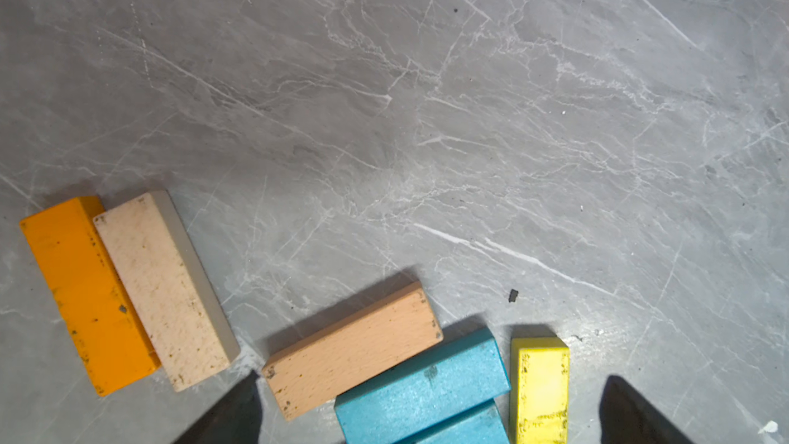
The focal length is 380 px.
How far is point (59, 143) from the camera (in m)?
0.188
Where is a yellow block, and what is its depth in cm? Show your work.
Pixel: (540, 355)
Opposite edges: (510, 428), (567, 429)
Size in pixels = sqrt((567 - 510)^2 + (429 - 428)^2) = 57 px
Physical size: about 3.2 cm
Depth = focal length * physical size / size in pixels = 380 * 3.2 / 57 = 21.3 cm
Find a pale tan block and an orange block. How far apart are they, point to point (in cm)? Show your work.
Pale tan block: pixel (142, 229), depth: about 17.9 cm
Orange block: pixel (97, 311), depth: about 17.8 cm
Offset in the image plane: about 4.2 cm
Depth offset = 17.9 - 17.8 = 0.1 cm
Distance = sqrt(offset in the image plane^2 + depth offset^2) = sqrt(4.2^2 + 0.1^2) = 4.2 cm
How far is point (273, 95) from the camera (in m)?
0.198
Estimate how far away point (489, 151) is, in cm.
21.1
